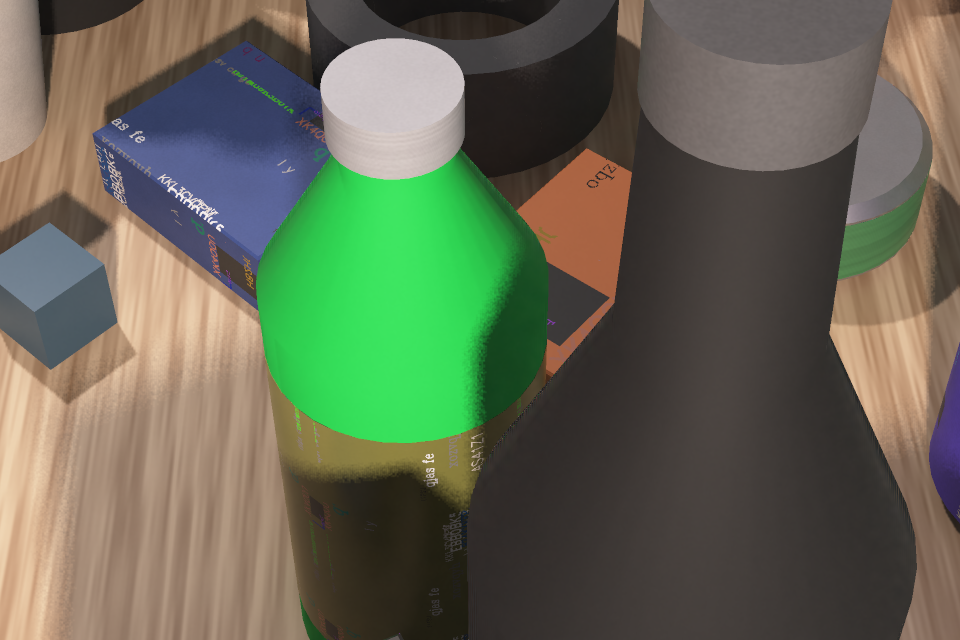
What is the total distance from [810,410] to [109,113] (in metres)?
0.444

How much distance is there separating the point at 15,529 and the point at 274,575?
80 mm

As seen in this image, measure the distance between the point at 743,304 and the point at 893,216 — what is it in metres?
0.356

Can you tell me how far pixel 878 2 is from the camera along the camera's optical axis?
0.217 meters

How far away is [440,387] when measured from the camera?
0.396 metres

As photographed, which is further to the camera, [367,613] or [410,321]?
[367,613]

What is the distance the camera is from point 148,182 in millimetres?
596

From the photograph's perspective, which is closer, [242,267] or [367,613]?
[367,613]

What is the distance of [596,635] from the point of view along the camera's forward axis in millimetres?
278

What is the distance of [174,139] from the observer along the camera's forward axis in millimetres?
604

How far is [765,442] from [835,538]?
0.080 ft

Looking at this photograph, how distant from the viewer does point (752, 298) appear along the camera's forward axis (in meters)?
0.239

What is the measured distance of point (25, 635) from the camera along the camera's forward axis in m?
0.508

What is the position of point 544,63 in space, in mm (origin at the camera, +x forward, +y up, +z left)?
(602, 86, -22)

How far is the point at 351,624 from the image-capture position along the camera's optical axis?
0.472m

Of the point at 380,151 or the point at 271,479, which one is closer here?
the point at 380,151

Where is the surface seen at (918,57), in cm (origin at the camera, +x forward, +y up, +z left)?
(67.5, 9.9, -16.5)
